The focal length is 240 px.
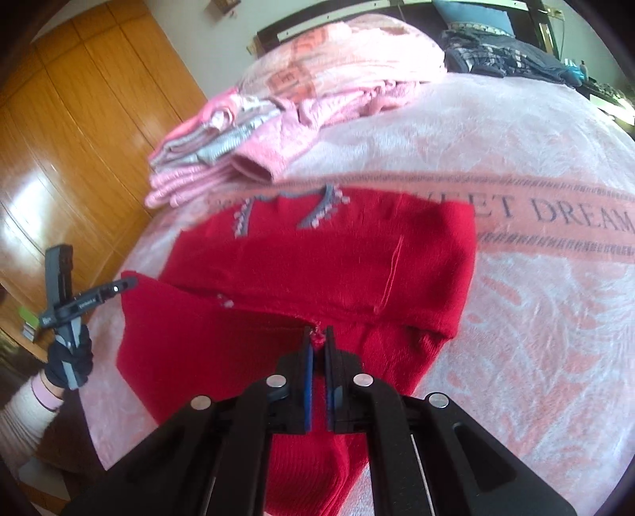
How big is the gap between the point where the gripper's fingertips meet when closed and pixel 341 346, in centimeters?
8.2

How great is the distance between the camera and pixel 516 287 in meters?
0.164

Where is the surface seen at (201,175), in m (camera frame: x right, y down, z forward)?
(-0.303, -0.248, 0.550)

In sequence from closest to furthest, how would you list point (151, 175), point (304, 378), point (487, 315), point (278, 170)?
point (304, 378)
point (487, 315)
point (278, 170)
point (151, 175)

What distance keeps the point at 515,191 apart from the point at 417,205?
0.144 meters

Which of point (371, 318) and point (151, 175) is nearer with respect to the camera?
point (371, 318)

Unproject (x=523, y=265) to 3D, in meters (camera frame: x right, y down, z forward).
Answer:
(0.197, -0.005, 0.171)

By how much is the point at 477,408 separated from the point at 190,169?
2.355 feet

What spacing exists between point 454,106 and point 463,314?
52.7 centimetres

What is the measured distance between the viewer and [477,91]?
0.440 meters

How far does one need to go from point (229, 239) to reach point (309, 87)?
1.806ft

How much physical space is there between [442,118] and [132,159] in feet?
6.390

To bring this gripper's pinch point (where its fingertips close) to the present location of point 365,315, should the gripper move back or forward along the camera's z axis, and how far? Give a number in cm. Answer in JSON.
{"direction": "forward", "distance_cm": 7.6}

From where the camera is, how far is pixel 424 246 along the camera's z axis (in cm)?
21.3

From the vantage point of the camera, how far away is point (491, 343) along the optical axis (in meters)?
0.151

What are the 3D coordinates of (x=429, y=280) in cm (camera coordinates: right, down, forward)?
(9.7, 0.9, 19.6)

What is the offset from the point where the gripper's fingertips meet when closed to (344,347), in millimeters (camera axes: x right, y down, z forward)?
(22, 30, 72)

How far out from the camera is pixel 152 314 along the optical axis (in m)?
0.265

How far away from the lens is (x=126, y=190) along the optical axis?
130.4 cm

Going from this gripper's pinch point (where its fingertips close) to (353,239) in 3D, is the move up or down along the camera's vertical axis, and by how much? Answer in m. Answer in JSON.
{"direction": "up", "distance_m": 0.069}

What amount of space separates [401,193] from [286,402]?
277 millimetres

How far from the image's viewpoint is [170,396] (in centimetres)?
20.1

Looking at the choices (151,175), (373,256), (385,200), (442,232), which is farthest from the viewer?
(151,175)

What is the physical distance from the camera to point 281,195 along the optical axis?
38.2 cm

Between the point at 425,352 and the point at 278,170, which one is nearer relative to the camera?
the point at 425,352

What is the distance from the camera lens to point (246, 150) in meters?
0.413

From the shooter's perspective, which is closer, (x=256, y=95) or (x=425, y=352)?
(x=425, y=352)
